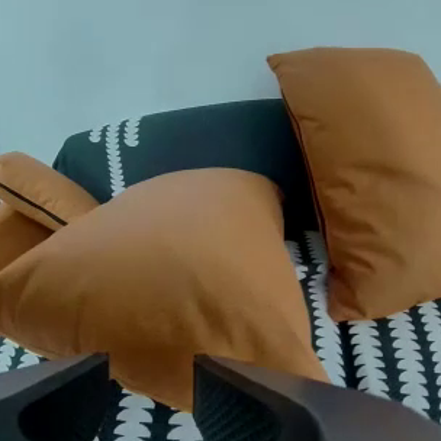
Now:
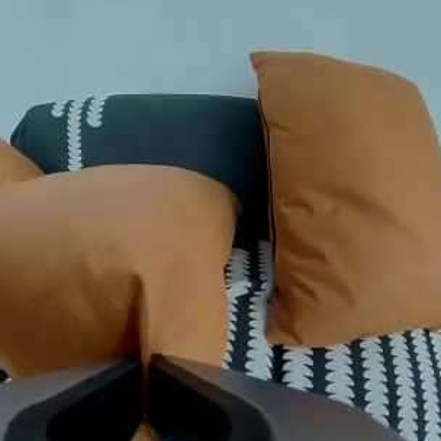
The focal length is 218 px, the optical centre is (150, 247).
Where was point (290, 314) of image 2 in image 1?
[350, 288]
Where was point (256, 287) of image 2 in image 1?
[312, 271]
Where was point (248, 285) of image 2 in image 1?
[305, 269]
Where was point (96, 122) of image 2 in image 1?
[134, 142]
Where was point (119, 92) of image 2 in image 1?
[150, 112]
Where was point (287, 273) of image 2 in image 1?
[341, 250]
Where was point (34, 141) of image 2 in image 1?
[75, 167]
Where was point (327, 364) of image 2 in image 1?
[391, 333]
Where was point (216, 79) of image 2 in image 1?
[239, 85]
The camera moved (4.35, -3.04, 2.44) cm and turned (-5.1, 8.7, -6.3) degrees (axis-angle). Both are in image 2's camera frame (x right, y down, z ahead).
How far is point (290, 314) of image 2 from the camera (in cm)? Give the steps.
Same point in image 1: (350, 288)
Lens distortion: too large to triangulate
Depth ~ 27.5 cm
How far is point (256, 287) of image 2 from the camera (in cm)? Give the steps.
Same point in image 1: (312, 271)
Lens distortion: too large to triangulate
Depth ~ 34.4 cm
